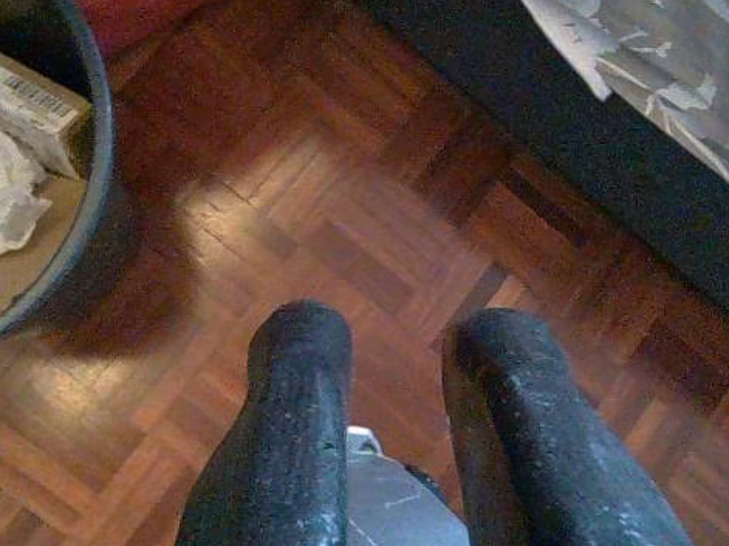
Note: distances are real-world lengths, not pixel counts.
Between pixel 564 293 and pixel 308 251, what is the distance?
0.29 metres

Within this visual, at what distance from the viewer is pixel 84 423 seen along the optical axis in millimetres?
605

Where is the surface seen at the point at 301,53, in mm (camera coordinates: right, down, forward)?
(-71, -240, 693)

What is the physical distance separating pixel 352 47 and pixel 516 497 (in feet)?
2.28

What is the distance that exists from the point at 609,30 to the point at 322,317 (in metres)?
0.48

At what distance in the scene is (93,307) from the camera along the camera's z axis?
61.0cm

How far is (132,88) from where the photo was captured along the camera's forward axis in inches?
25.76

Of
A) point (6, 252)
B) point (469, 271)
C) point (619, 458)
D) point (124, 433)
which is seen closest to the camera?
point (619, 458)

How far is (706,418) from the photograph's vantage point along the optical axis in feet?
2.40

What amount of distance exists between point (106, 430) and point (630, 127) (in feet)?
1.88

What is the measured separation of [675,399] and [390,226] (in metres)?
0.39

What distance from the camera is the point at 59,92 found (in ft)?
1.50

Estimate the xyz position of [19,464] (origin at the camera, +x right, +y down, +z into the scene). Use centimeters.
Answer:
(-33.8, 18.8, 58.9)

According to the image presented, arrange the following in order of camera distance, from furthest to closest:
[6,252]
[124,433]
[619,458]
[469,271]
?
[469,271] → [124,433] → [6,252] → [619,458]

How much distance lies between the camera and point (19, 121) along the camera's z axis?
46.8 centimetres

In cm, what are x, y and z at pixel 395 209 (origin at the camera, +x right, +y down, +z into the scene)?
(3.3, -6.9, 69.0)

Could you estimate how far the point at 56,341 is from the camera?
0.61 metres

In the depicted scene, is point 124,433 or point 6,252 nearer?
point 6,252

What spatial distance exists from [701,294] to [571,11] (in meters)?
0.42

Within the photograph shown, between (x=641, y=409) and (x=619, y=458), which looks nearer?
(x=619, y=458)

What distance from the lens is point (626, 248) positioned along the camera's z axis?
734mm

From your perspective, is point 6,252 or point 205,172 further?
point 205,172

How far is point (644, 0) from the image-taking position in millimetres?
457
